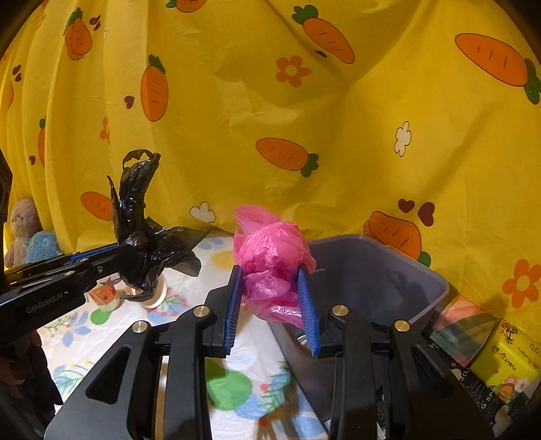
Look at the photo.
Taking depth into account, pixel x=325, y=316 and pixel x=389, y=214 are 0.391 m apart.
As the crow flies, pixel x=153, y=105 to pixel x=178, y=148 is 0.114 m.
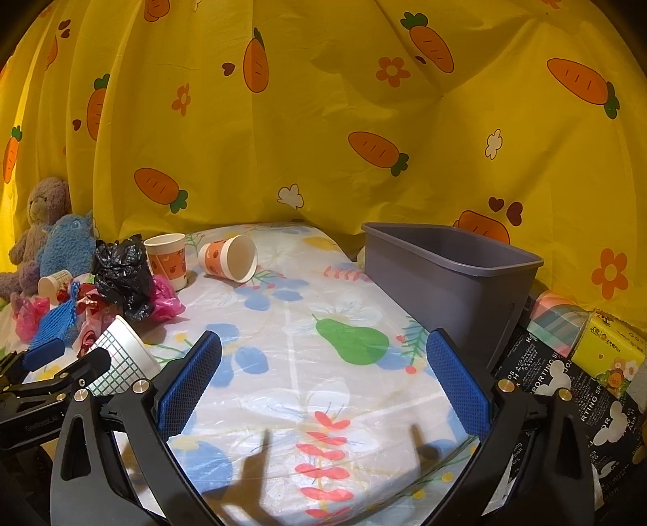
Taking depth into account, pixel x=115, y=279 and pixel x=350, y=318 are 0.275 m apart.
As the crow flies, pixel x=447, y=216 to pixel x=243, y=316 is 0.531 m.
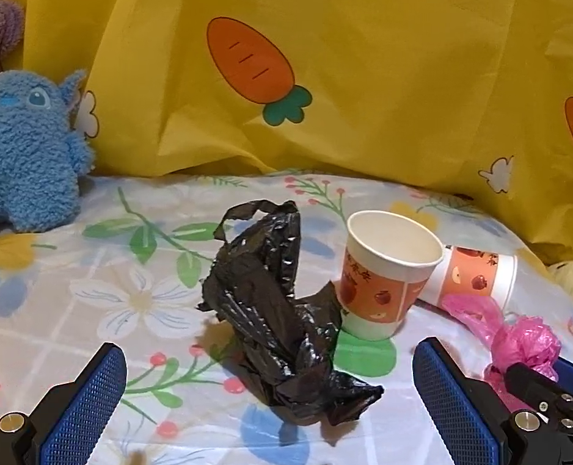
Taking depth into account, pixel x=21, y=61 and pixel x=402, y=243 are 0.517 m apart.
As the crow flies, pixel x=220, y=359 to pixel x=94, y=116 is 0.292 m.
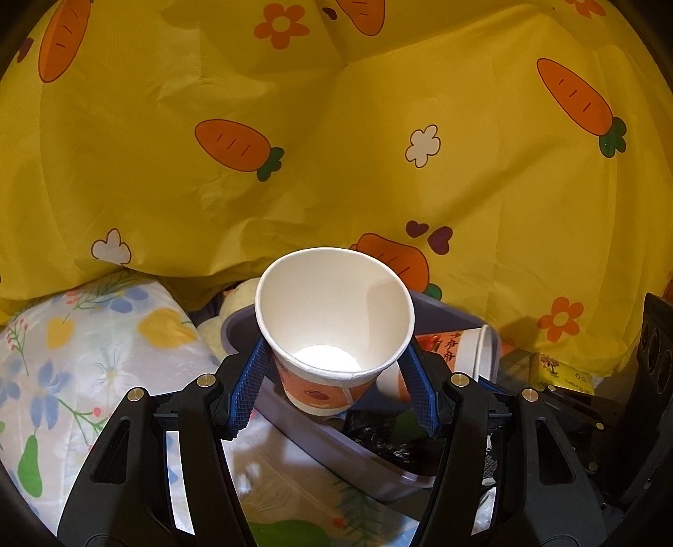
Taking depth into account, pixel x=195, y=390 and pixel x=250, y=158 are 0.399 m apart.
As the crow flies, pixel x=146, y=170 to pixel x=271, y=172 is 0.220 m.
